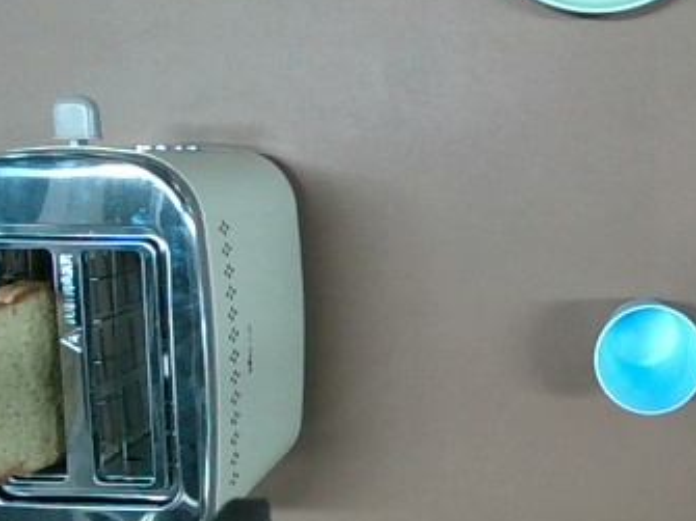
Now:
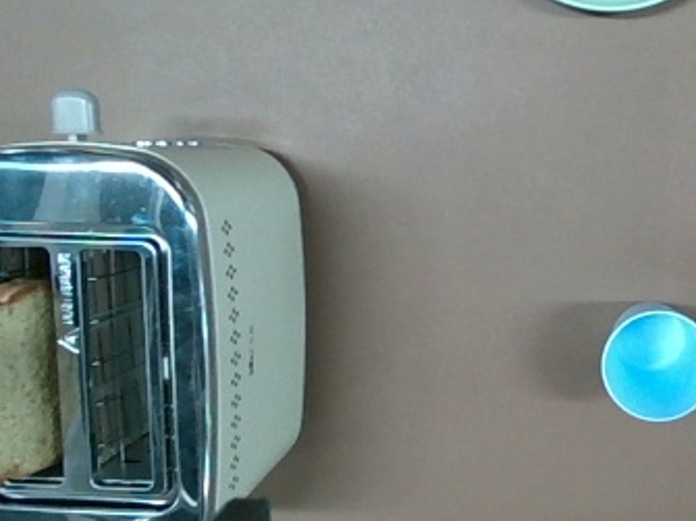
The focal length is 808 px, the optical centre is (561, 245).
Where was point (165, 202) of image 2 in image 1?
[164, 203]
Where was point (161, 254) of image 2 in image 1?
[160, 254]
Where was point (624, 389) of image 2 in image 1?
[617, 384]
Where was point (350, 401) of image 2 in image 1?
[348, 400]
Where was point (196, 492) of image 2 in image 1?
[197, 489]
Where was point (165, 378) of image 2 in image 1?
[165, 376]
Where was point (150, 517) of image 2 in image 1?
[152, 512]
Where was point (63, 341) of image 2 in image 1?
[66, 340]
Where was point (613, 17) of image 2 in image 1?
[601, 19]
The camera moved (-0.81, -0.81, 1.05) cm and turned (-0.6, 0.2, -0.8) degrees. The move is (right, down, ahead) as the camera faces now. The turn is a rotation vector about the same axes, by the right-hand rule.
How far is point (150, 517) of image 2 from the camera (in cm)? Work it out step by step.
Match in image 1: (152, 512)
Lens distortion: small
With the camera's turn undone = (152, 512) rotated by (0.6, -0.2, 0.8) degrees = (146, 497)
Shift in y = 497 − 517 = -20 px
Pixels from centre = 497 − 245 = 252 px
Depth = (focal length × move down − pixels from centre × move ahead) ÷ shift = (808 × (-0.81) − 252 × 1.05) ÷ (-20) = (-654.48 − 264.6) ÷ (-20) = -919.08 ÷ (-20) = 46.0 cm
